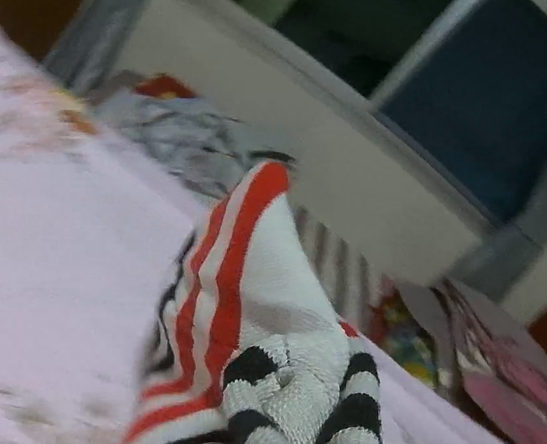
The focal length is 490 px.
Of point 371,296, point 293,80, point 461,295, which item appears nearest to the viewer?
point 461,295

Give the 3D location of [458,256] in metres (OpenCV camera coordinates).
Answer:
(0.788, 0.129, 1.974)

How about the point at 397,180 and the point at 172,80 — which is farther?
the point at 397,180

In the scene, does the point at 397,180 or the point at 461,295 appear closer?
the point at 461,295

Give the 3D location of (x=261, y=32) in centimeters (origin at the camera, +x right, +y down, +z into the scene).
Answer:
(-5.5, -77.3, 186.8)

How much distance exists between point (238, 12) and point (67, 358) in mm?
1831

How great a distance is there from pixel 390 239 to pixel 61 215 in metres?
1.712

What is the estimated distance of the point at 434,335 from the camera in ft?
4.016

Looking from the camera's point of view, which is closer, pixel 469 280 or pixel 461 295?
pixel 461 295

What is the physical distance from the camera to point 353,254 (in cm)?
189.6

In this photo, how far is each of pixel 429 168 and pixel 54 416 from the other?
1.871 meters

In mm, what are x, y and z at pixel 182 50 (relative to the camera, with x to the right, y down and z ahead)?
(-371, -710, 1877)

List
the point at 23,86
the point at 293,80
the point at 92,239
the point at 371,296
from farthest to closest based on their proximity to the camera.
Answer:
1. the point at 293,80
2. the point at 371,296
3. the point at 23,86
4. the point at 92,239

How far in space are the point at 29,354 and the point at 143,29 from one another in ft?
6.130

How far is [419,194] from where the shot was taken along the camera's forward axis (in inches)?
76.16

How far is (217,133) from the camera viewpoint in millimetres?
1405

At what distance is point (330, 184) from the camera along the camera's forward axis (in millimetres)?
1950

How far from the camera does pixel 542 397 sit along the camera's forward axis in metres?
1.071

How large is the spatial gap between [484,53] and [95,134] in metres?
1.735

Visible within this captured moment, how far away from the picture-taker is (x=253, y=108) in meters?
1.910

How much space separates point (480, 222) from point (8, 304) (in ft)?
6.453

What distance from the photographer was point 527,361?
3.688 ft

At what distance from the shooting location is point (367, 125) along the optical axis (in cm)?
190.4
